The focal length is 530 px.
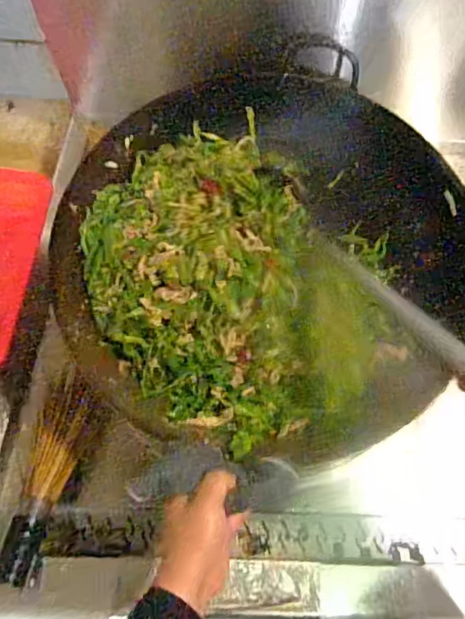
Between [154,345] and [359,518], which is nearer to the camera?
[154,345]

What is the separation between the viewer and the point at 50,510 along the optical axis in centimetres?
71.2

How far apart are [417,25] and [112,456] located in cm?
114.1

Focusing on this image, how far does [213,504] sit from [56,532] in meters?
0.305

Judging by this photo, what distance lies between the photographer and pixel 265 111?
0.793m

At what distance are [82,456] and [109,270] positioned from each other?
0.839 feet

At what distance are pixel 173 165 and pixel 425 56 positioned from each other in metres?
0.857

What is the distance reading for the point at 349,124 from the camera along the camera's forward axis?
76.5 cm

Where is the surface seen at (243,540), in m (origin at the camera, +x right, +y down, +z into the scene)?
(0.020, 0.305, 0.728)

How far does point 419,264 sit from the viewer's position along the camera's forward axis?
2.382ft

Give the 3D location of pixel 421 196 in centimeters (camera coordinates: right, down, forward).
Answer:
(27.7, -16.5, 72.8)

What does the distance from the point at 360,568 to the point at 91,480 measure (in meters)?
0.378

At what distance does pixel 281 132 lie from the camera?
0.802m

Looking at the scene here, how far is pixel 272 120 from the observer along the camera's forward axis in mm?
799

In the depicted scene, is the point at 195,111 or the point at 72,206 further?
the point at 195,111

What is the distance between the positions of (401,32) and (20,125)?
0.882m

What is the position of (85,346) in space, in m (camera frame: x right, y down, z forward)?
(-0.199, 0.049, 0.774)

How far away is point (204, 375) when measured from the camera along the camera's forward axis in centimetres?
65.7

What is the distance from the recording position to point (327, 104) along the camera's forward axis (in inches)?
30.18

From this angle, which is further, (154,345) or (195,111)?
(195,111)

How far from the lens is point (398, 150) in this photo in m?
0.739
